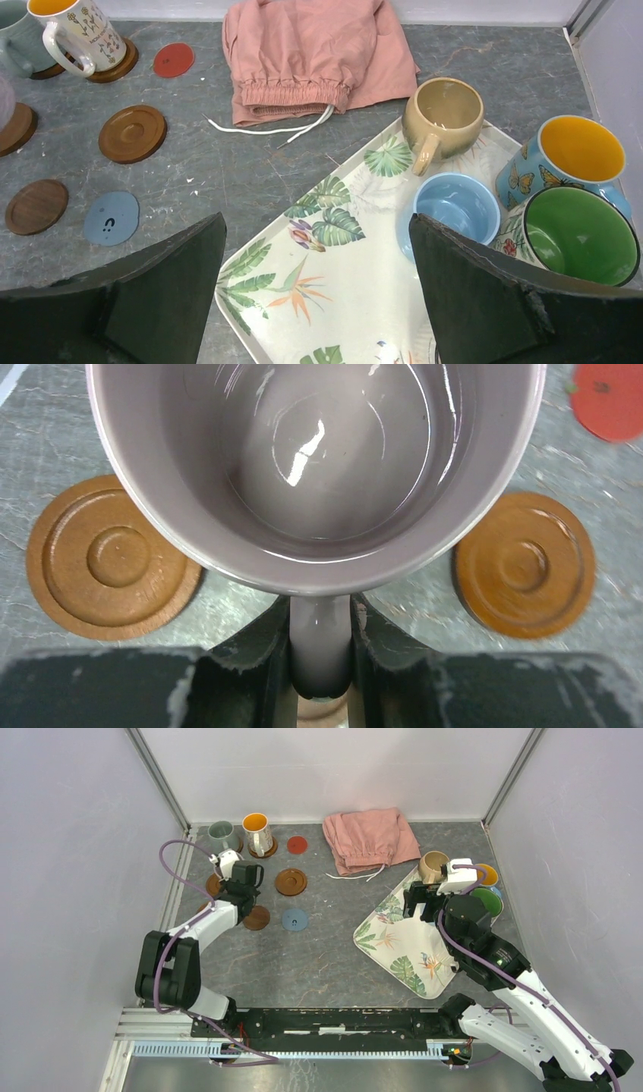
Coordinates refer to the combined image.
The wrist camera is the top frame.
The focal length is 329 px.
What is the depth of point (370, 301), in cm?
39.4
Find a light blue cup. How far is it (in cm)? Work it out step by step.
Location: (455, 209)
Edges: (396, 222), (497, 202)
Span in the image = sqrt((497 - 396)^2 + (222 - 202)^2) = 103 px
True span: about 12.7 cm
Distance = focal length * true span / span in the image = 329 * 12.7 / 103 = 40.6 cm
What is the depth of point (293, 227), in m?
0.445
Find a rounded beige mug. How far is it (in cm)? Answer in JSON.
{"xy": [444, 114], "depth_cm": 45.6}
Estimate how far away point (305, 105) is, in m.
0.512
